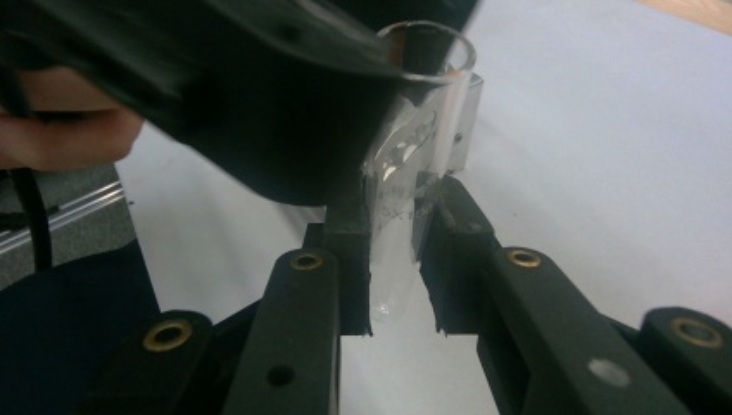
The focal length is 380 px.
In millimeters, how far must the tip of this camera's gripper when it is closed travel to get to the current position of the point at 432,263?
26

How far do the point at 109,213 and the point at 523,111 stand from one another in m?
1.195

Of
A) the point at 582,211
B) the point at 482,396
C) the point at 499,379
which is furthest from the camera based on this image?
the point at 582,211

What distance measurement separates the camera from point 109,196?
3.723 ft

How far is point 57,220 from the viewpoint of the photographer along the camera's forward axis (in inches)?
42.94

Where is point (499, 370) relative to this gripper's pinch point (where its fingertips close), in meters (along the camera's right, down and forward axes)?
(0.017, 0.025, -0.040)

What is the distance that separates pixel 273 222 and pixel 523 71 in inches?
9.64

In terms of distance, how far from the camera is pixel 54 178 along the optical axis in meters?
1.192

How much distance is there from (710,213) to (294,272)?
0.893 ft

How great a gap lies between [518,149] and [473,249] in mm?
217

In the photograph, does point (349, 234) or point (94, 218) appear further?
point (94, 218)

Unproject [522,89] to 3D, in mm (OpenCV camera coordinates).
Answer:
(129, -97, 309)

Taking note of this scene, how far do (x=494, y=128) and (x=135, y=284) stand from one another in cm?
29.2

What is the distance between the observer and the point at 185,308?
219mm

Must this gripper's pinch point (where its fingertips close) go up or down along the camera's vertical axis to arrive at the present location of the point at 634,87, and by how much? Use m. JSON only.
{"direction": "up", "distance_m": 0.102}

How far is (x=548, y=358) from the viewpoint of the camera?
52mm

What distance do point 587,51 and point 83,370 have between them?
458mm

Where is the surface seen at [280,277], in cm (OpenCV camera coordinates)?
(-1.6, 1.3, 6.9)

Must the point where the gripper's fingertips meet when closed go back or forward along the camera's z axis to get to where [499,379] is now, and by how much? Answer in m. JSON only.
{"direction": "back", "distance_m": 0.040}

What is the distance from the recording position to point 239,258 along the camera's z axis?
236 mm

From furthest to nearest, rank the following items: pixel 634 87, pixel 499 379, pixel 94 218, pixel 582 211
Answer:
1. pixel 94 218
2. pixel 634 87
3. pixel 582 211
4. pixel 499 379

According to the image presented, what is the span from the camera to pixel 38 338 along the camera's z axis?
0.823ft

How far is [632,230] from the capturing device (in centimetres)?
22.4

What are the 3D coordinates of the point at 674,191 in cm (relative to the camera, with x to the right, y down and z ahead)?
(19.7, -1.0, 23.8)

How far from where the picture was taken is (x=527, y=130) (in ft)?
0.919

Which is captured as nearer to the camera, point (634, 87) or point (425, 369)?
point (425, 369)

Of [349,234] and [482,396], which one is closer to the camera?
[349,234]
